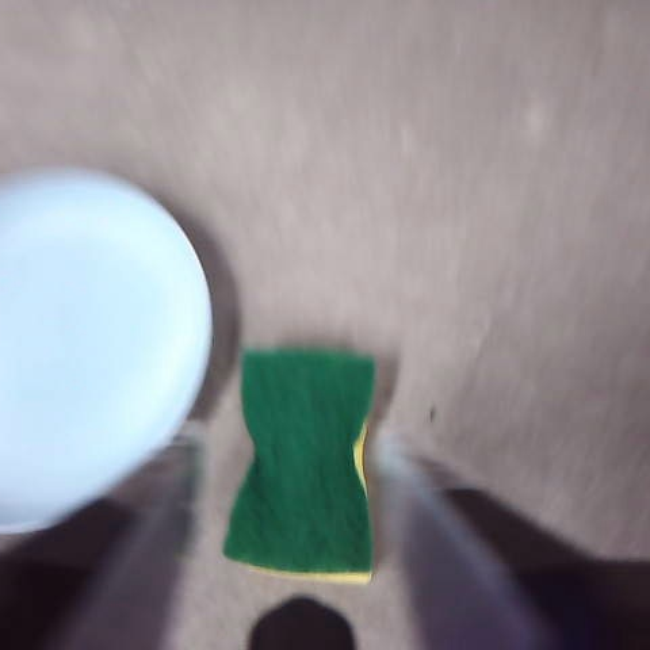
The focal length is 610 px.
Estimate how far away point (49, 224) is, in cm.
37.1
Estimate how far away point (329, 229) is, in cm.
35.6
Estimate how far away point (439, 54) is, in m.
0.391
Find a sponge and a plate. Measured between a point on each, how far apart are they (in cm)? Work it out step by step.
Sponge: at (301, 474), depth ≈ 27.6 cm
Plate: at (31, 345), depth ≈ 34.9 cm
Difference in the image plane ≈ 16.2 cm
Depth difference = 34.9 - 27.6 = 7.3 cm
Straight-line distance = √(difference in the image plane² + depth difference²) = √(16.2² + 7.3²) = 17.8 cm
